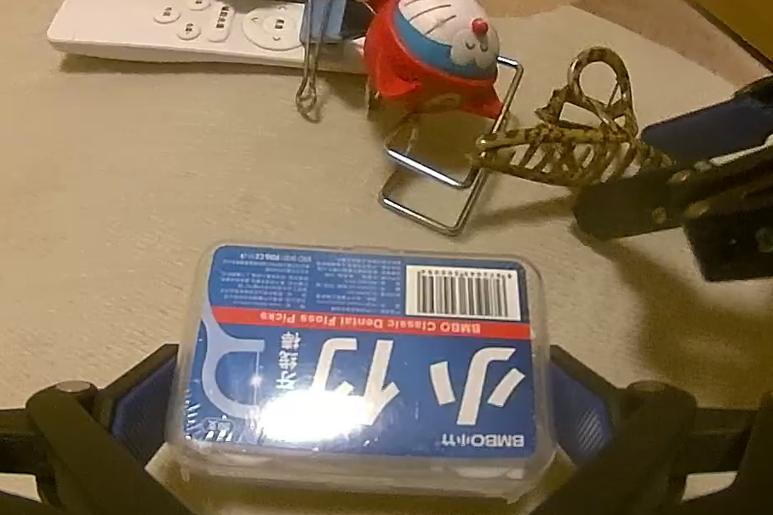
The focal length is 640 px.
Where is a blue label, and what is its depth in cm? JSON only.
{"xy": [368, 353], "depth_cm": 13.1}
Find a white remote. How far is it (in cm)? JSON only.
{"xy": [164, 27], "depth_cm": 25.4}
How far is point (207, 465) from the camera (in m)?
0.12
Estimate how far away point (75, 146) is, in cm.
23.1
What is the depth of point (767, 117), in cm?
18.2
